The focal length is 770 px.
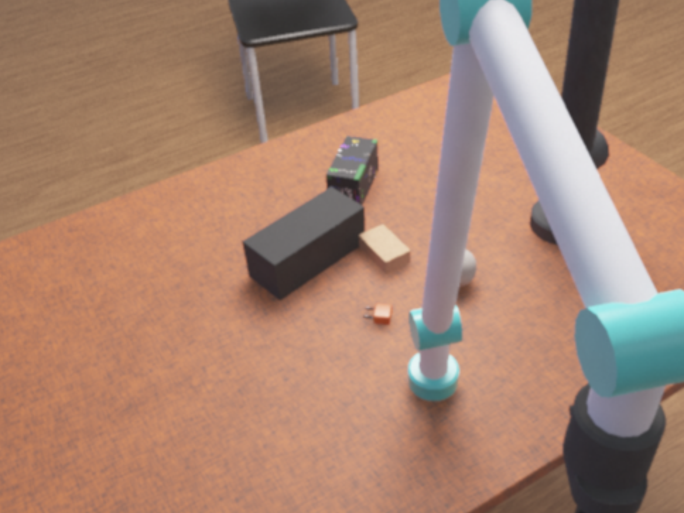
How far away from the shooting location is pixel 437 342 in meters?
1.042

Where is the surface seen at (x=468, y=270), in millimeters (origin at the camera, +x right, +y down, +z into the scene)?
(207, 23, 1250)

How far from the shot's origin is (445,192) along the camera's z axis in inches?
32.11

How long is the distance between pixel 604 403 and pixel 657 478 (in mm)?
1598

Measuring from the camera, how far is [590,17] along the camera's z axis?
109.4cm

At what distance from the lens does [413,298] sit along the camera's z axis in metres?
1.278

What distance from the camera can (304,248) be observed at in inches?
49.90

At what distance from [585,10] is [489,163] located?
1.580 feet

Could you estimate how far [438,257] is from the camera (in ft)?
2.968

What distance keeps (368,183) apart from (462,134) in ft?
2.424

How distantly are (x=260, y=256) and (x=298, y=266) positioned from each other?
0.222ft

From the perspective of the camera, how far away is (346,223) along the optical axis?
51.91 inches

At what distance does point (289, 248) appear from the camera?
1263 millimetres

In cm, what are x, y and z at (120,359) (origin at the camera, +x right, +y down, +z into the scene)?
(-35.1, 16.4, 121.6)

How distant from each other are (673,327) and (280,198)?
1.100 m

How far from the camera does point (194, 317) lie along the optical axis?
4.183 ft

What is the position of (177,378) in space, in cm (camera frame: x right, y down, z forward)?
(-25.5, 18.8, 118.2)

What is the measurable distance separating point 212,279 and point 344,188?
0.976 ft
